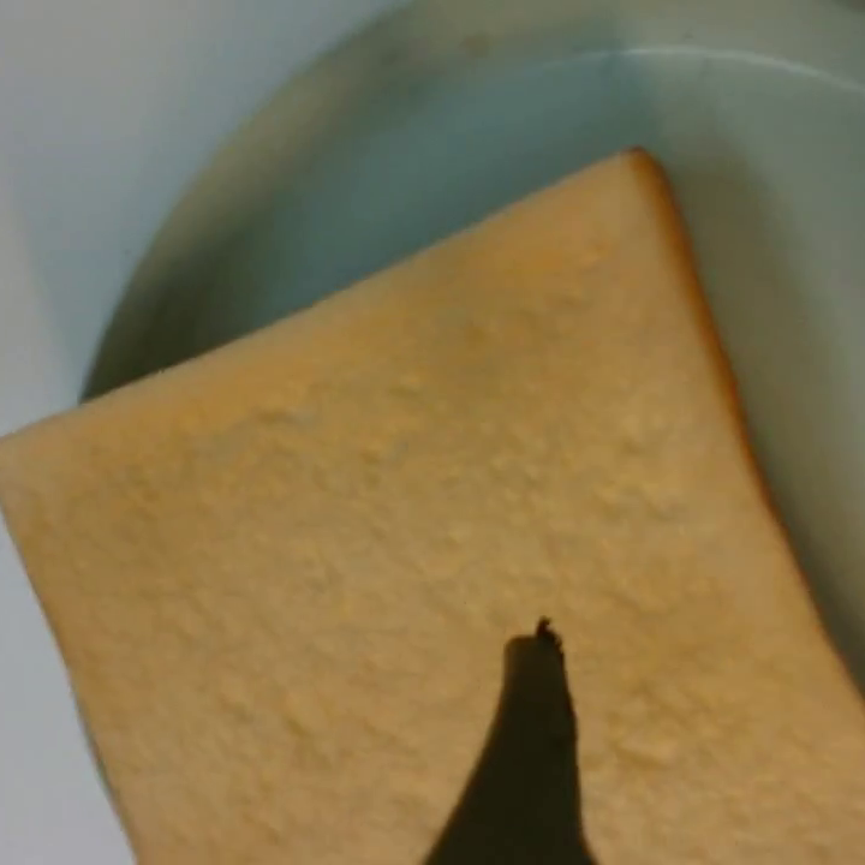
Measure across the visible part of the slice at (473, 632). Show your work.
Physical size ≈ 12.2 cm
Edges: (110, 784), (769, 509)
Apparent size = sqrt((769 - 110)^2 + (784 - 509)^2) = 714 px
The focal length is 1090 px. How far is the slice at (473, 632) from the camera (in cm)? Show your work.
Depth = focal length * physical size / apparent size = 1090 * 12.2 / 714 = 18.6 cm
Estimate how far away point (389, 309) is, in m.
0.19
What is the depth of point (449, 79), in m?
0.20
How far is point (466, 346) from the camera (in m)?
0.18
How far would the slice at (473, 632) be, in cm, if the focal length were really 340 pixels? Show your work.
Depth = focal length * physical size / apparent size = 340 * 12.2 / 714 = 5.8 cm
